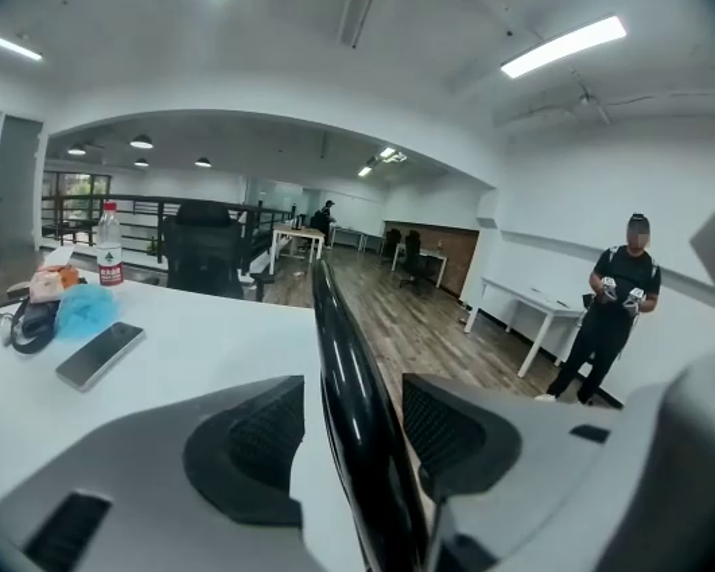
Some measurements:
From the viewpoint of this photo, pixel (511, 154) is 8.4 feet away.
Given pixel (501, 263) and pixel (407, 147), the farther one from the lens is pixel (501, 263).
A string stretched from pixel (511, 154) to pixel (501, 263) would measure 6.2 feet.
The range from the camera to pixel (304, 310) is 1.8 feet.
